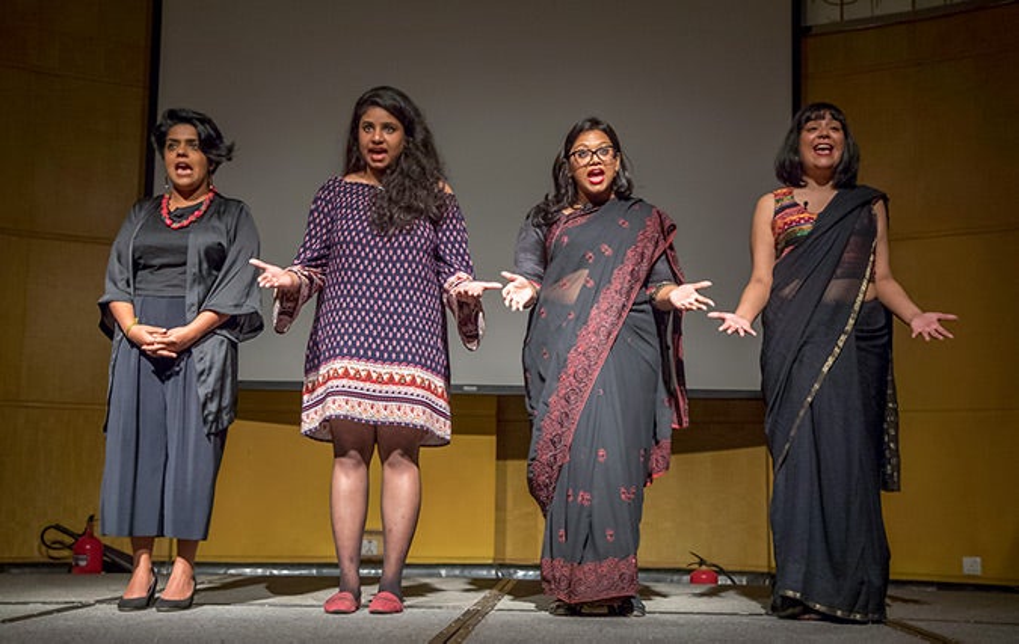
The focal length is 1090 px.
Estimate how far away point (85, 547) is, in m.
4.20
